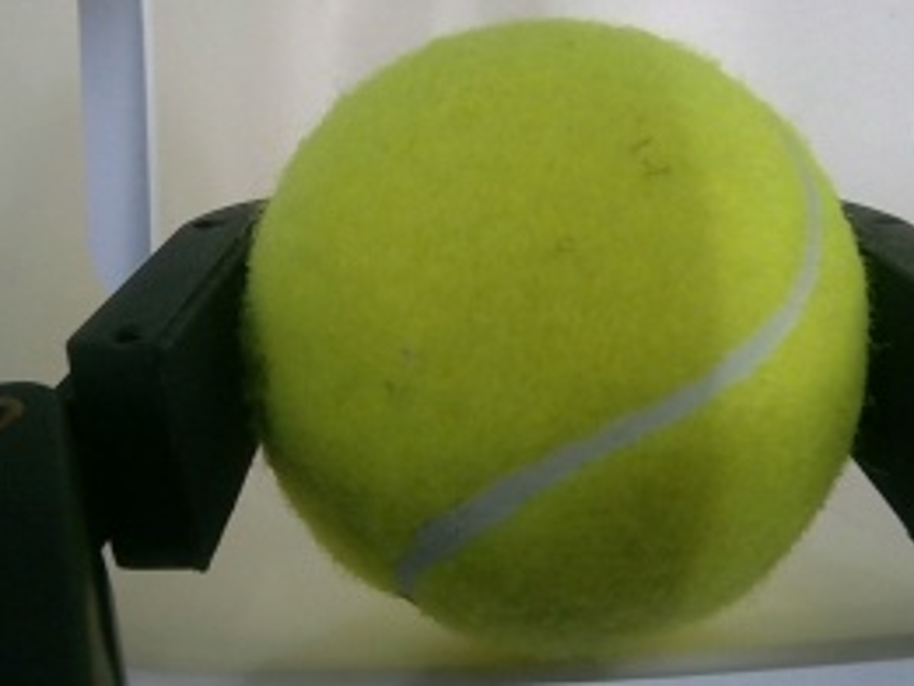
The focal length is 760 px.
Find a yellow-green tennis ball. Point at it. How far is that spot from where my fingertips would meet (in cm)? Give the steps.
Where the fingertips would meet: at (542, 309), depth: about 11.2 cm
Yellow-green tennis ball: at (558, 292), depth: about 6.7 cm
Ahead = object depth - fingertip depth = 6.7 - 11.2 = -4.5 cm
Right of the fingertips: about -0.2 cm
Down from the fingertips: about -0.4 cm
Distance = sqrt(ahead^2 + right^2 + down^2) = sqrt((-4.5)^2 + (-0.2)^2 + (-0.4)^2) = 4.5 cm
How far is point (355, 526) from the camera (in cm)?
7.4
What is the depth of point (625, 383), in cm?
6.5
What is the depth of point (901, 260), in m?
0.084
